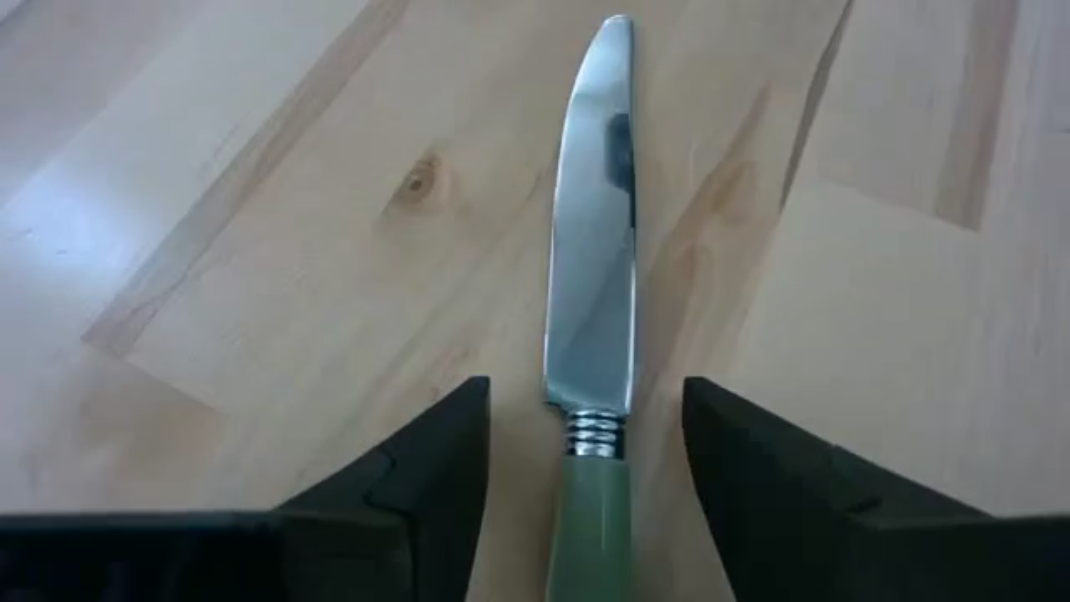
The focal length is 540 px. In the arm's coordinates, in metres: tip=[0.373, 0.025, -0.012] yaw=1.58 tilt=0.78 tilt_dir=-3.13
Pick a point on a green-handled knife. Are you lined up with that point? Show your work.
Green-handled knife: pixel (596, 266)
Where the gripper would land if lowered vertically: (589, 400)
Gap right in the image ≈ 0.002 m
Gap up in the image ≈ 0.029 m
Image right, in the arm's axes = (cos(yaw), sin(yaw)) = (cos(1.58), sin(1.58)) = (-0.009, 1.000)
Image up, in the arm's axes = (-sin(yaw), cos(yaw)) = (-1.000, -0.009)
Move = gap right × image right + gap up × image up = 0.002 × (-0.009, 1.000) + 0.029 × (-1.000, -0.009) = (-0.029, 0.002) m
Target = tip + move = (0.373, 0.025) + (-0.029, 0.002) = (0.344, 0.027) m
Length of the move = √((-0.029)² + 0.002²) = 0.029 m
Lined up (within 0.02 m)? 0.029 ≥ 0.02, so no
